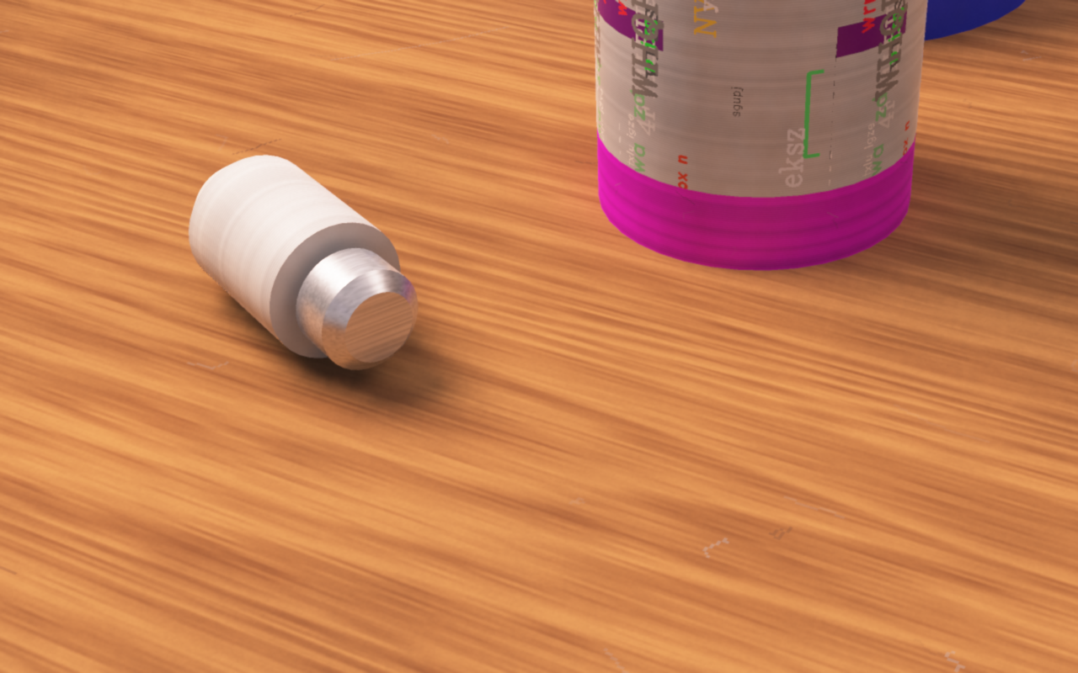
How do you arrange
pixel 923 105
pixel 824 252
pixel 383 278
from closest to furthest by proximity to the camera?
1. pixel 383 278
2. pixel 824 252
3. pixel 923 105

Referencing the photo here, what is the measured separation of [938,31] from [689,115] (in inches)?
4.53

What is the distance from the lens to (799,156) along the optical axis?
0.323 m

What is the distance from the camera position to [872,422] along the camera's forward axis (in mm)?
296

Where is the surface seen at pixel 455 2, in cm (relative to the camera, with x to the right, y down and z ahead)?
(-2.0, -7.9, 44.2)

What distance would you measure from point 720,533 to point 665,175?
0.082 metres

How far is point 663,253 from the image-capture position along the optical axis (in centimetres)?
34.1

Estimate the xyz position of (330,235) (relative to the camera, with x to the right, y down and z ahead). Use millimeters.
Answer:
(-34, -17, 305)

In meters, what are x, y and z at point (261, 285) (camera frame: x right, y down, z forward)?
(-0.045, -0.008, 0.306)

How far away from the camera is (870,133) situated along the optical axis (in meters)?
0.327

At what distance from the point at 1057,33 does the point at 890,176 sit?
0.102m

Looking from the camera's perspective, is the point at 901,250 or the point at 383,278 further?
the point at 901,250

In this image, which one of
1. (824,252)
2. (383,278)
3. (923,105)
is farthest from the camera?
(923,105)

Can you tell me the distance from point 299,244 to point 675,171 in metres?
0.070

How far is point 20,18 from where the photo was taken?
443 millimetres

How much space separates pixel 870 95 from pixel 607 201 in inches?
2.17

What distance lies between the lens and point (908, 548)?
0.270m

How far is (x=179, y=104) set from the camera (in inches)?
15.78

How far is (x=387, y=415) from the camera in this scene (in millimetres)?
302

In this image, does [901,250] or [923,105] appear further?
[923,105]

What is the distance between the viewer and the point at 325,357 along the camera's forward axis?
31.6 centimetres
